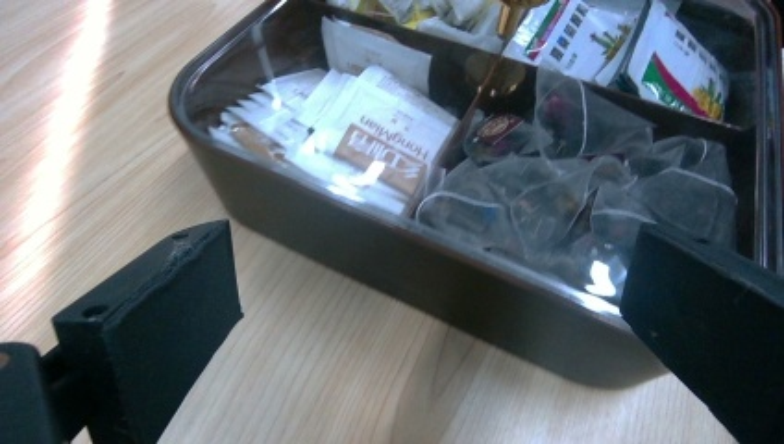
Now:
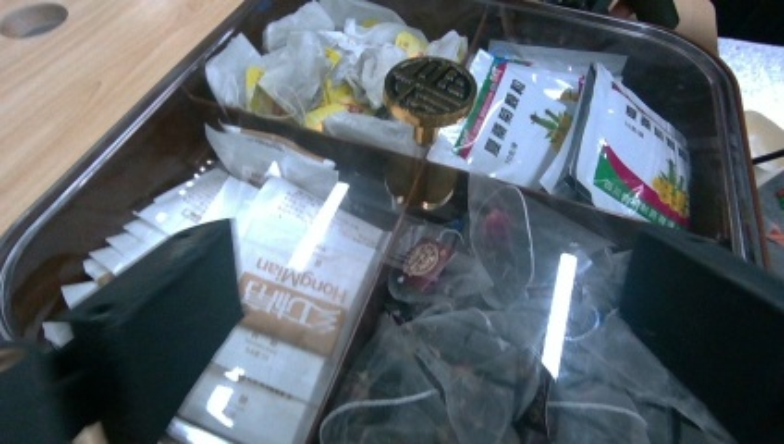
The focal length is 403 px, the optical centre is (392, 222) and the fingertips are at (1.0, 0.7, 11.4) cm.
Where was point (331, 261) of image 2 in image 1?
[417, 129]
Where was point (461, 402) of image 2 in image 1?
[521, 218]
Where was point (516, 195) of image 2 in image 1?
[577, 84]
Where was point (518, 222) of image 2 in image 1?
[576, 103]
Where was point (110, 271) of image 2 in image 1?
[242, 120]
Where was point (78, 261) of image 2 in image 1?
[217, 112]
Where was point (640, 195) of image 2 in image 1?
[681, 98]
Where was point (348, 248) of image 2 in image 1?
[430, 123]
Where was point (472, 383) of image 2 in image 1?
[530, 209]
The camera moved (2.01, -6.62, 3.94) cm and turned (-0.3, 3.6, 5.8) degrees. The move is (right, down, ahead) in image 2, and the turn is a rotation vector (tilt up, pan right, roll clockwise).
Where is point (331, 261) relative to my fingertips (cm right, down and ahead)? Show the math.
In image 1: (417, 129)
Lens distortion: small
Corrected for the turn = (417, 129) rotated by (0.3, -3.6, -5.8) degrees = (382, 126)
Shift in y = 126 - 261 = -135 px
Pixels from centre = 126 - 222 = -96 px
Depth = (focal length * move down - pixels from centre * move ahead) / shift = (403 * (-6.62) - (-96) * 3.94) / (-135) = (-2667.86 - (-378.24)) / (-135) = -2289.62 / (-135) = 17.0 cm
Right of the camera = (x - centre x) * depth / focal length = (331 - 392) * 17.0 / 403 = -2.6 cm
Down from the camera = (y - centre y) * depth / focal length = (261 - 222) * 17.0 / 403 = 1.6 cm
Offset = (right, down, depth) - fingertips = (-2.6, 1.6, 17.0) - (1.0, 0.7, 11.4) = (-3.6, 0.9, 5.6) cm
Between the fingers? no
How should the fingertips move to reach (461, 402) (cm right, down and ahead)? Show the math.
In image 1: (521, 218)
Lens distortion: small
Corrected for the turn = (521, 218) rotated by (0.3, -3.6, -5.8) degrees = (493, 204)
Shift in y = 204 - 402 = -198 px
Pixels from centre = 204 - 222 = -18 px
Depth = (focal length * move down - pixels from centre * move ahead) / shift = (403 * (-6.62) - (-18) * 3.94) / (-198) = (-2667.86 - (-70.92)) / (-198) = -2596.94 / (-198) = 13.1 cm
Right of the camera = (x - centre x) * depth / focal length = (461 - 392) * 13.1 / 403 = 2.2 cm
Down from the camera = (y - centre y) * depth / focal length = (402 - 222) * 13.1 / 403 = 5.9 cm
Offset = (right, down, depth) - fingertips = (2.2, 5.9, 13.1) - (1.0, 0.7, 11.4) = (1.2, 5.2, 1.7) cm
Between the fingers? no
